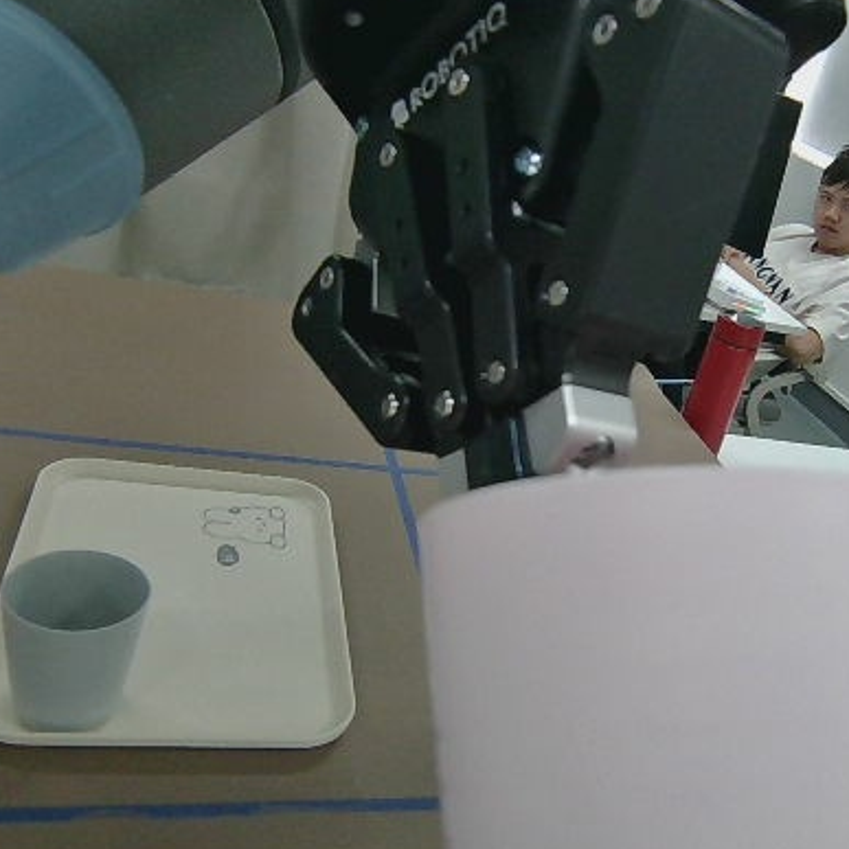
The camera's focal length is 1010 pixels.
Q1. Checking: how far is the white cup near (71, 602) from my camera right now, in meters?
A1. 0.596 m

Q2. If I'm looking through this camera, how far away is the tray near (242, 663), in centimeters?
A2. 67.2 cm

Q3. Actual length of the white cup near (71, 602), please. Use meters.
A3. 0.101 m

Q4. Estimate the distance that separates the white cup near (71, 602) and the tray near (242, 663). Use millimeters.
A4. 121 mm

